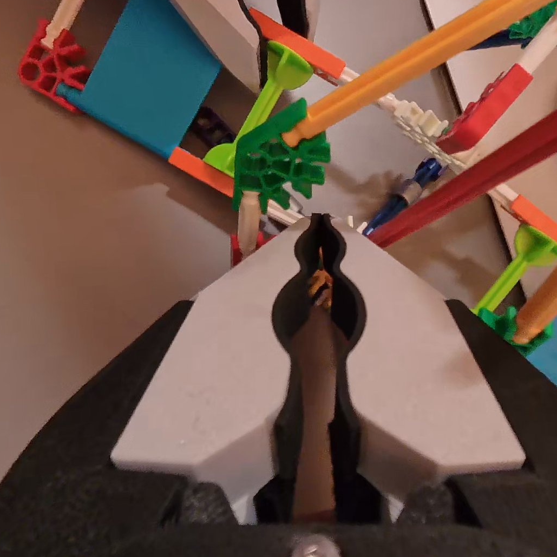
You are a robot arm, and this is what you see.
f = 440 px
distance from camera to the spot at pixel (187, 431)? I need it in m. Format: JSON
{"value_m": 0.071}

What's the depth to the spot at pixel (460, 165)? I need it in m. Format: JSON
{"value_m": 0.141}

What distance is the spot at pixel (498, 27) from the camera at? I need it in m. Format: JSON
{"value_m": 0.077}

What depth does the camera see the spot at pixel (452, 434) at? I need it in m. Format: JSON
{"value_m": 0.067}

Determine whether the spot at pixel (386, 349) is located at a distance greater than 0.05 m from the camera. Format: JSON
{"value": true}

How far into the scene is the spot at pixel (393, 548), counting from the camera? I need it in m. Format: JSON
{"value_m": 0.051}

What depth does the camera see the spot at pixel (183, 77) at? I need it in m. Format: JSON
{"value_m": 0.153}

